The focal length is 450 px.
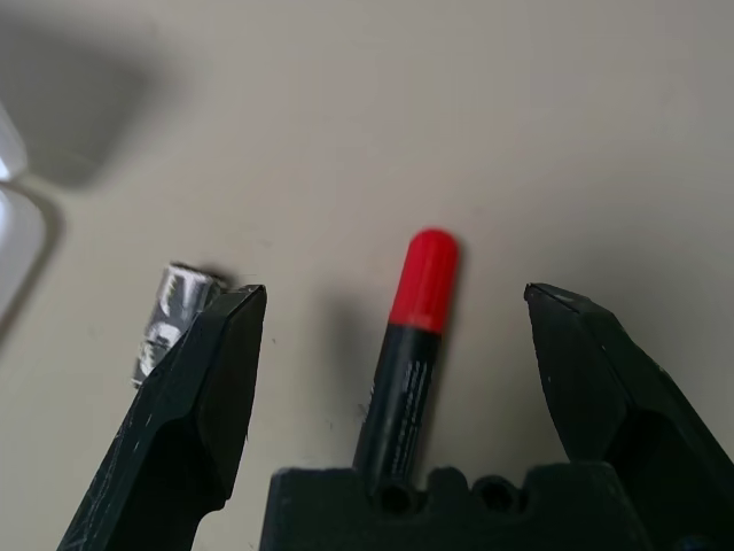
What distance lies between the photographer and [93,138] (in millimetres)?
179

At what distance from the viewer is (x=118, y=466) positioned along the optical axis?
66mm

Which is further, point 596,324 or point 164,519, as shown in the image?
point 596,324

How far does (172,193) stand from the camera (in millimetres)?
167

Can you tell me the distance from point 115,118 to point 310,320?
0.116 m

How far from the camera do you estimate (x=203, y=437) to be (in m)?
0.077

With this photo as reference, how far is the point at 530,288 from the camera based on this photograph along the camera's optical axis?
119mm

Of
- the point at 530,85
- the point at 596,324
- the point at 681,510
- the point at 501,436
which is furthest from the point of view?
the point at 530,85

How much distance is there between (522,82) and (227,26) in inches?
4.57

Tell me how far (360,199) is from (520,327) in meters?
0.068

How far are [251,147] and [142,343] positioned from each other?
0.258 feet

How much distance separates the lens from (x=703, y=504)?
0.066 meters

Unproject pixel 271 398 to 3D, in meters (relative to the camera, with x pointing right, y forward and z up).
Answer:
(-0.029, 0.147, -0.040)

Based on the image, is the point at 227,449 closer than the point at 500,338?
Yes

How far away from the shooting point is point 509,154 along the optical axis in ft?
0.502

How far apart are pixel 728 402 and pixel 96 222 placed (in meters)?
0.217

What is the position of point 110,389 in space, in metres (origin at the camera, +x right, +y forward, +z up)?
(-0.086, 0.154, -0.040)

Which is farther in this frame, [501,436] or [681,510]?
[501,436]

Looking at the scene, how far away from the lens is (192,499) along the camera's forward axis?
8.0 cm

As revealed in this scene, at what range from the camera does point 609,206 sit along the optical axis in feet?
0.476

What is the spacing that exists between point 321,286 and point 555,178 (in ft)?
0.282

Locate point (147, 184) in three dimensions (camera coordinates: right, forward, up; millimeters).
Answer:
(-81, 169, 34)

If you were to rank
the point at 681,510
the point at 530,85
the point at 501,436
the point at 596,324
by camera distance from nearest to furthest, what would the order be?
1. the point at 681,510
2. the point at 596,324
3. the point at 501,436
4. the point at 530,85
